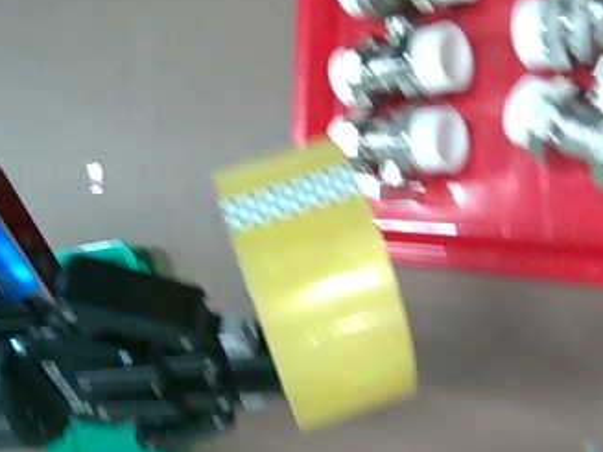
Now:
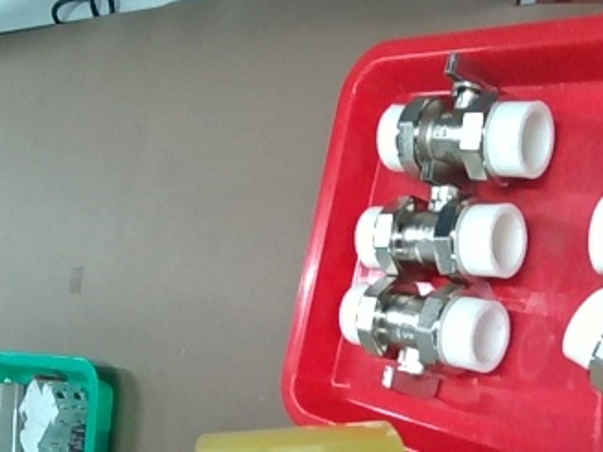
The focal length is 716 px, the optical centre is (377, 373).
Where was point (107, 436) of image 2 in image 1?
hidden
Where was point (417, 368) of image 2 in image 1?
[399, 180]
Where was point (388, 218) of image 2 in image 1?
[355, 57]
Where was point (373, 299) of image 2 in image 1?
[354, 128]
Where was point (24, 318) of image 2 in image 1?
[56, 222]
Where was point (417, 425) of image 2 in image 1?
[405, 224]
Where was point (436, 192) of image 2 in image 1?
[393, 29]
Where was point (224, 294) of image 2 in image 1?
[229, 159]
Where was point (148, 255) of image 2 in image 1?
[157, 140]
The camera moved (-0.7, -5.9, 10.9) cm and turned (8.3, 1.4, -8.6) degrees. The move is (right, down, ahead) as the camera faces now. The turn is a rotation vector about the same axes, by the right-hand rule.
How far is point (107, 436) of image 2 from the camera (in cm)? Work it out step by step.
In image 1: hidden, so can't triangulate
Depth: about 68.1 cm
